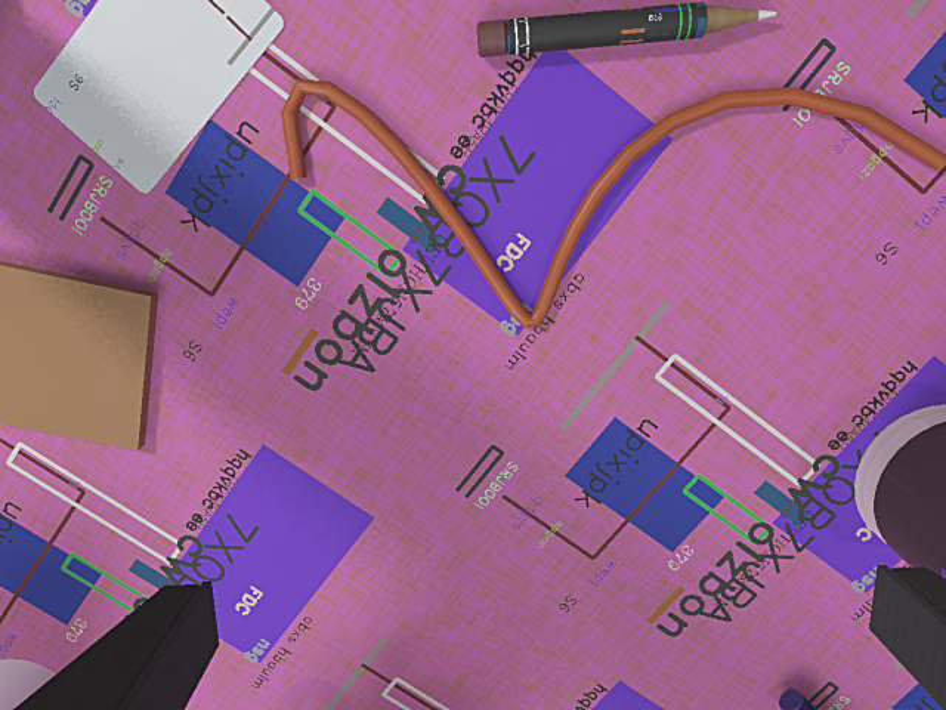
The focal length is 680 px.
TCP to the card, side/vertical/depth components (centimetres)? Roughly is fine. Write numbers in words.
Answer:
thirteen centimetres left; eleven centimetres up; eighteen centimetres forward
Would a 34 centimetres advance of the TCP along its approach vector fall short of the tile? Answer yes or no.
Answer:
no
Which do the jaws come closer to, the surface at (291,277) or the surface at (866,79)?
Answer:
the surface at (291,277)
How far in front of the tool tip does the marker sit along the gripper's axis, ignoring sideways offset (centimetres)? Roughly is fine. Write numbers in words.
Answer:
sixteen centimetres
Based on the wrist camera, what up or down move of the end effector aligns it with the marker (centimetres)? Roughly is fine. Write numbers in words.
Answer:
twelve centimetres up
